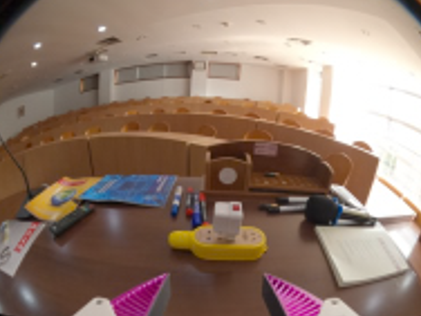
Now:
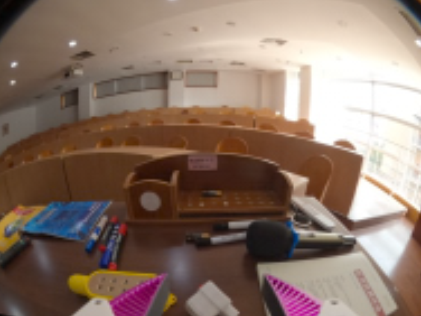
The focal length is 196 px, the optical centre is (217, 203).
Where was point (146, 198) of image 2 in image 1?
[225, 172]
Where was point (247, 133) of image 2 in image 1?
[273, 127]
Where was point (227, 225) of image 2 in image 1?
[287, 199]
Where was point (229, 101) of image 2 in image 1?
[251, 95]
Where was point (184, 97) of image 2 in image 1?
[206, 87]
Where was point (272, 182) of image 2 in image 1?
[315, 170]
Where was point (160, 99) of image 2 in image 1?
[182, 88]
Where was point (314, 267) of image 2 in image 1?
[352, 232]
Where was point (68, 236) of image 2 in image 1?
[144, 202]
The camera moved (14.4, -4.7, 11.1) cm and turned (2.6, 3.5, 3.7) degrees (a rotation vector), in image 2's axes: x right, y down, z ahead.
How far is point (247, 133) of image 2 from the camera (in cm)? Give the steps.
Same point in image 1: (273, 127)
Lens distortion: too large to triangulate
Depth by eye: about 237.7 cm
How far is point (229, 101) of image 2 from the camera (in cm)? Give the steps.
Same point in image 1: (251, 95)
Lens distortion: too large to triangulate
Depth by eye: about 608.6 cm
